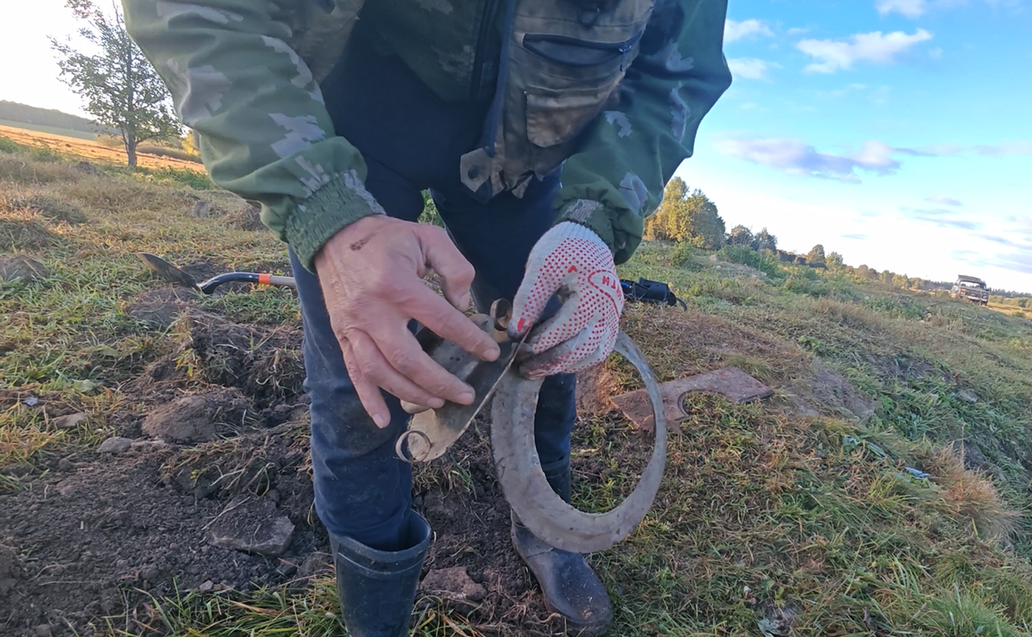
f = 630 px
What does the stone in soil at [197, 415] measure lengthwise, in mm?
Around 188 mm.
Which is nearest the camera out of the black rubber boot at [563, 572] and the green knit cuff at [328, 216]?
The green knit cuff.
